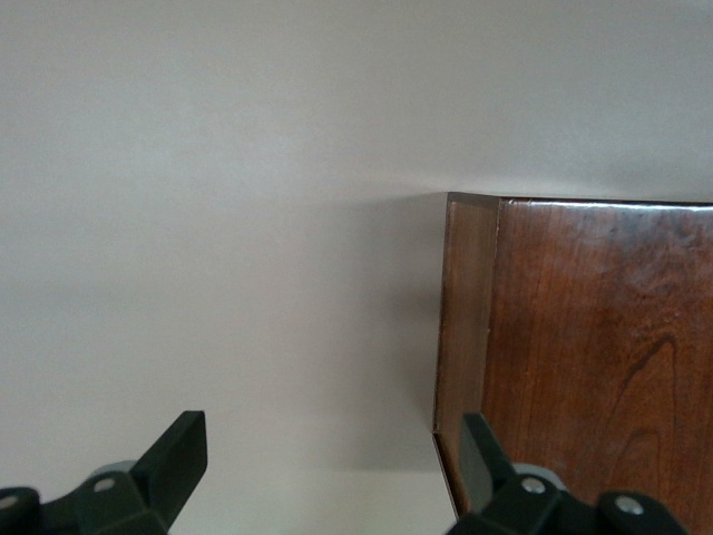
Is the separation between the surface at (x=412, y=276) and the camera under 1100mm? yes
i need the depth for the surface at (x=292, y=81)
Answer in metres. 0.528m
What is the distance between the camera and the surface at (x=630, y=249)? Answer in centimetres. 35.6cm
